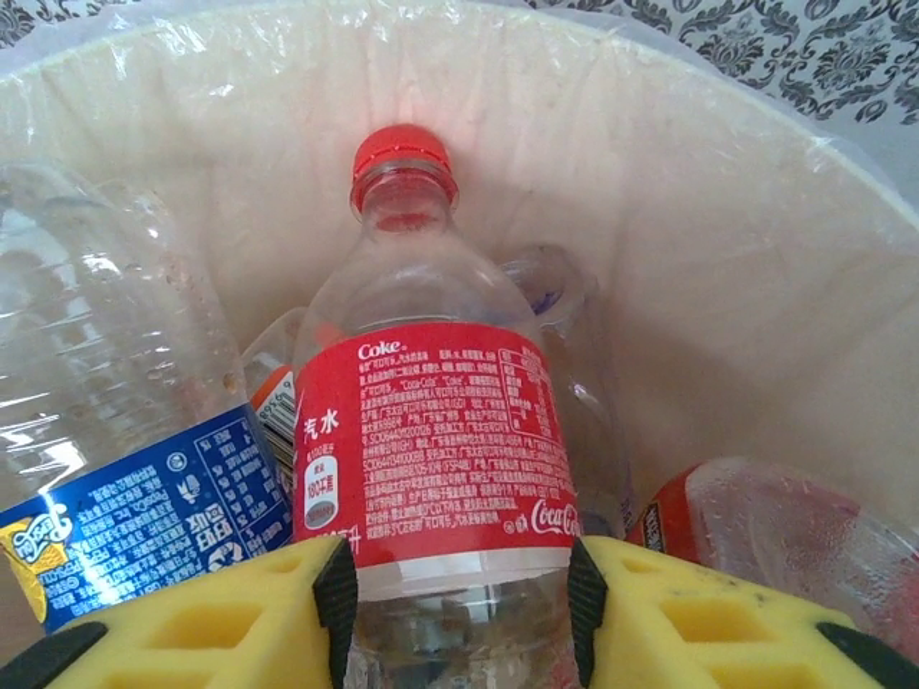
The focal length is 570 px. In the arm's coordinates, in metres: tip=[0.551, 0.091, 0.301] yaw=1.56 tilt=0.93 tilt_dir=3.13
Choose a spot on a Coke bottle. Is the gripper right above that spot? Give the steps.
Coke bottle: at (431, 431)
Where the gripper would land: (463, 563)
Gap right in the image ~ -0.006 m
Gap up in the image ~ 0.023 m
Image right, in the arm's axes = (cos(yaw), sin(yaw)) = (cos(1.56), sin(1.56)) = (0.011, 1.000)
Image up, in the arm's axes = (-sin(yaw), cos(yaw)) = (-1.000, 0.011)
Move = gap right * image right + gap up * image up = -0.006 * (0.011, 1.000) + 0.023 * (-1.000, 0.011) = (-0.023, -0.006) m
Target = tip + move = (0.551, 0.091) + (-0.023, -0.006) = (0.528, 0.085) m
Length of the move = sqrt((-0.023)**2 + (-0.006)**2) = 0.024 m
Lined up (within 0.02 m)? 0.024 >= 0.02, so no
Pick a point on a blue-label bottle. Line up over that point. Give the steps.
Blue-label bottle: at (145, 517)
Where the gripper would land: (463, 563)
Gap right in the image ~ -0.062 m
Gap up in the image ~ 0.010 m
Image right, in the arm's axes = (cos(yaw), sin(yaw)) = (cos(1.56), sin(1.56)) = (0.011, 1.000)
Image up, in the arm's axes = (-sin(yaw), cos(yaw)) = (-1.000, 0.011)
Move = gap right * image right + gap up * image up = -0.062 * (0.011, 1.000) + 0.010 * (-1.000, 0.011) = (-0.011, -0.062) m
Target = tip + move = (0.551, 0.091) + (-0.011, -0.062) = (0.540, 0.029) m
Length of the move = sqrt((-0.011)**2 + (-0.062)**2) = 0.063 m
Already lined up (within 0.02 m)? 0.063 >= 0.02, so no
